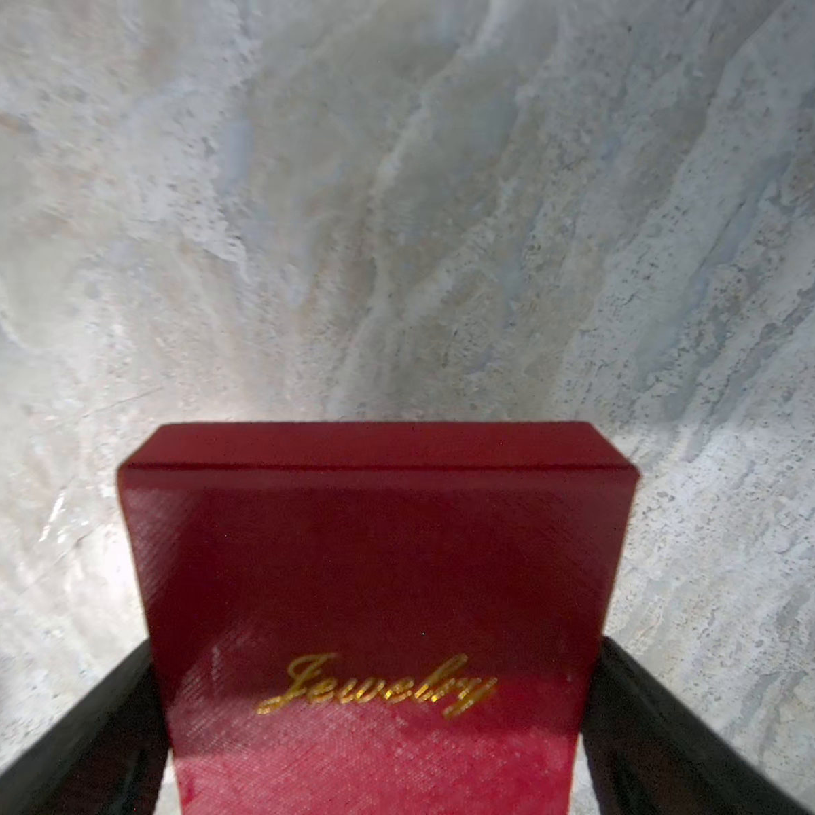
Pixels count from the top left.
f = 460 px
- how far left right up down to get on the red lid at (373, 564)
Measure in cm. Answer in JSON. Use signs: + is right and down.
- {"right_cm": 0.0, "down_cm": -3.6}
